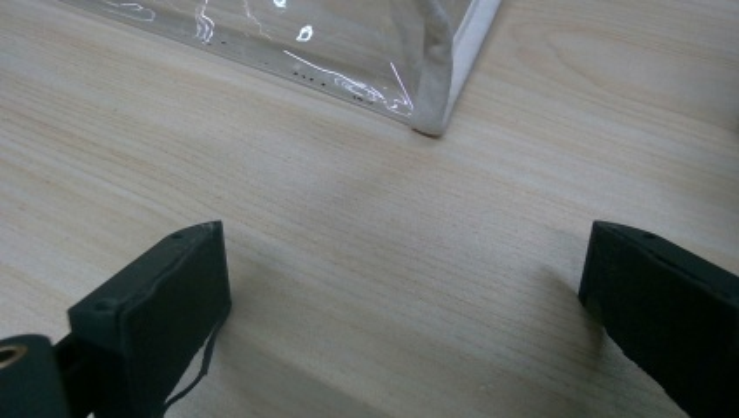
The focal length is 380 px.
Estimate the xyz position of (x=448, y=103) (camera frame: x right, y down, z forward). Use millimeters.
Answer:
(27, -35, 126)

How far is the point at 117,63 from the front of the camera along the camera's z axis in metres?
0.136

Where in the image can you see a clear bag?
(349, 44)

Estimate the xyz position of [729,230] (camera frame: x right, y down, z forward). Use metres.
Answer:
(0.101, 0.006, 0.105)

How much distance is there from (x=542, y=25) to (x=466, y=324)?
12.1 cm

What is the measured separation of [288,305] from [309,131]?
5.6 centimetres

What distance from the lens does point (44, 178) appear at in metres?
0.112

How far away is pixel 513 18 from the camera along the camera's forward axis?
0.147 m

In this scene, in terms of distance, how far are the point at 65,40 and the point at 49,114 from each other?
0.037 m

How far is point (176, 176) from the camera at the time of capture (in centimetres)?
11.3

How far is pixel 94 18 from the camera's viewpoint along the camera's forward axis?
14.8 cm

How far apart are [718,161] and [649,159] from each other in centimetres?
2.1

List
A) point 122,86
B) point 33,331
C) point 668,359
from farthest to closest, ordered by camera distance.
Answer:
point 122,86
point 33,331
point 668,359

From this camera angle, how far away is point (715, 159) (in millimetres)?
117

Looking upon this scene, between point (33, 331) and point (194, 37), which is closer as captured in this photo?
point (33, 331)

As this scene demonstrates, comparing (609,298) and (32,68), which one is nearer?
(609,298)

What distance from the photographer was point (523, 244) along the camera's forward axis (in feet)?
0.338

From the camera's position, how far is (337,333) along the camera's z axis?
9.2 cm
